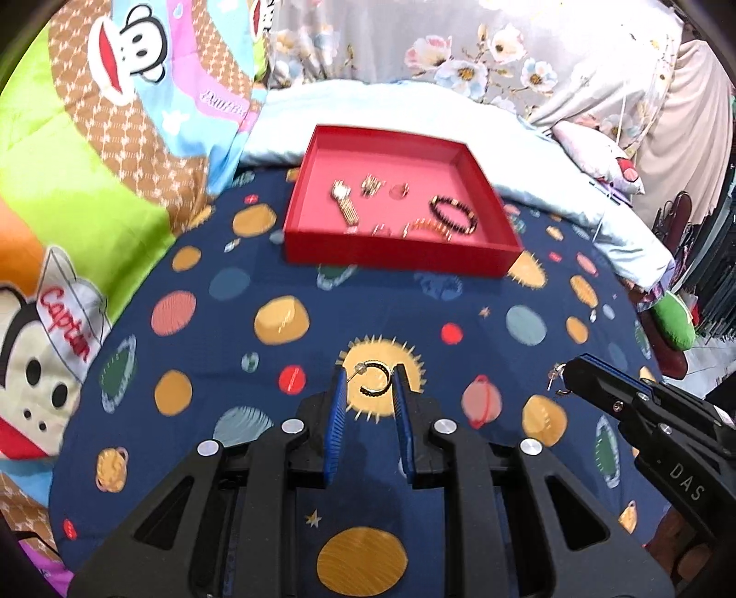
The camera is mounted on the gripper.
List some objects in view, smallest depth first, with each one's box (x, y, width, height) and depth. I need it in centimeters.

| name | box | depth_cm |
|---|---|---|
| colorful cartoon blanket | [49, 169, 618, 429] | 20.8 |
| ring | [402, 218, 50, 24] | 32.7 |
| ring | [430, 196, 48, 39] | 34.3 |
| ring | [389, 183, 20, 17] | 35.9 |
| red tray | [284, 126, 239, 151] | 37.9 |

